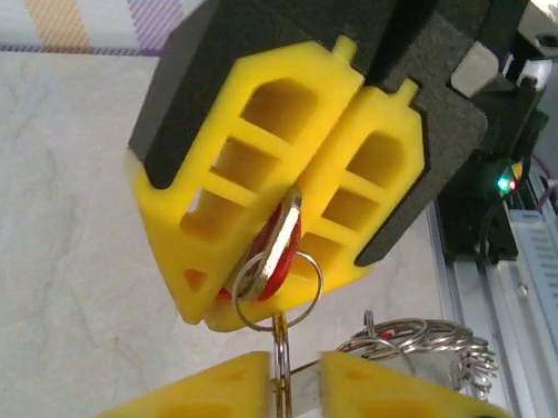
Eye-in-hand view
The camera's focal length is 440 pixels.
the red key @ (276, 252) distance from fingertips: 29 mm
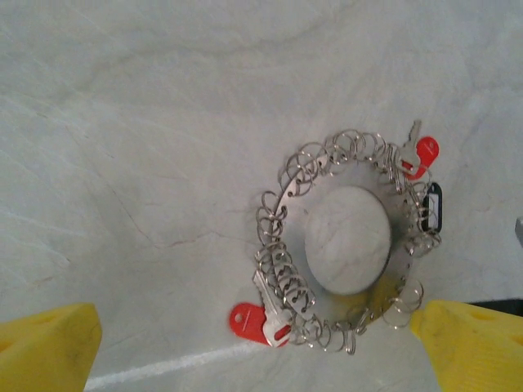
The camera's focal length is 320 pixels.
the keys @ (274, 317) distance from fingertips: 141 mm
